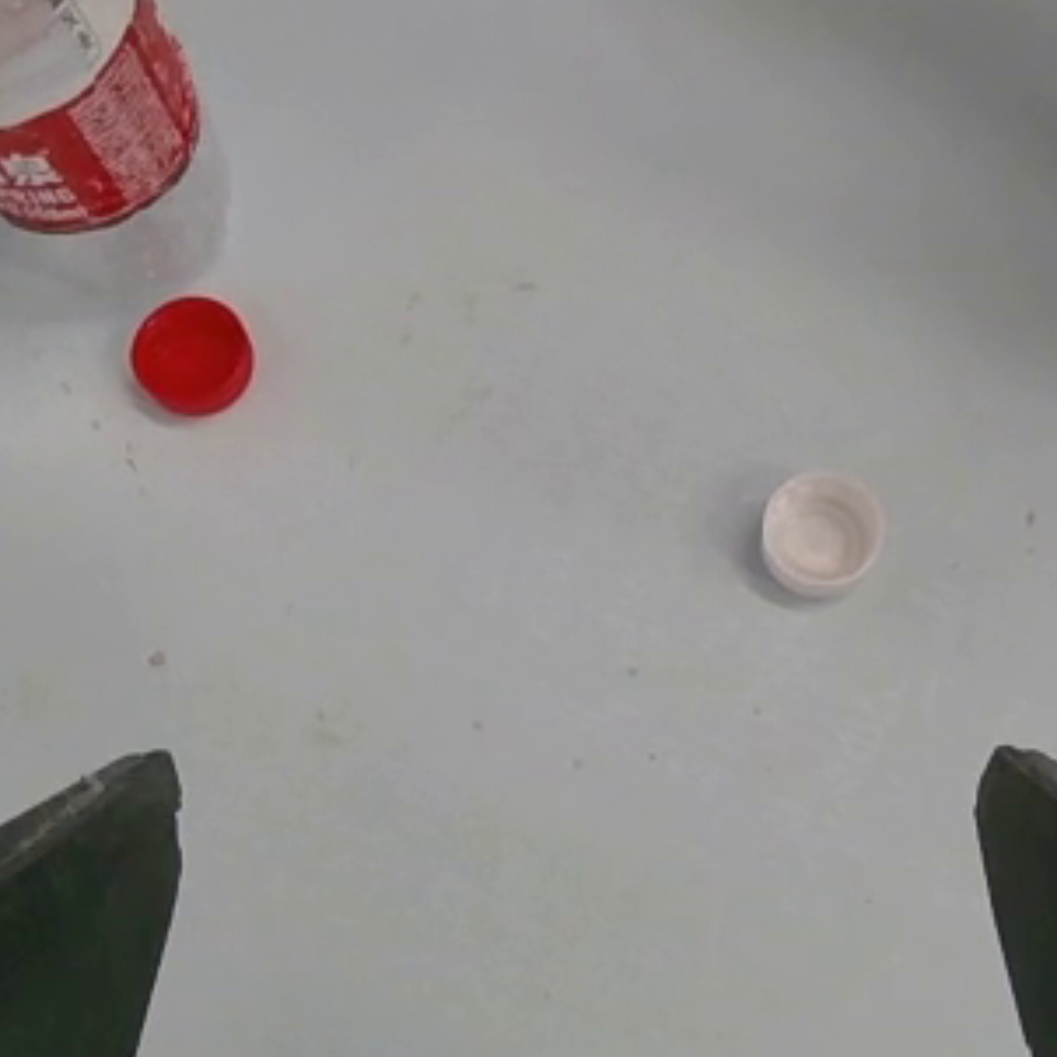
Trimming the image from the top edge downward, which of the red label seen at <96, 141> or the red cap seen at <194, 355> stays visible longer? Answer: The red cap.
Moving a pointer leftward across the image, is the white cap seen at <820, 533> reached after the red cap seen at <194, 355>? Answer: No.
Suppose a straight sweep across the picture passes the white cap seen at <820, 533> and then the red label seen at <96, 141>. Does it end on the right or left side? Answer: Left.
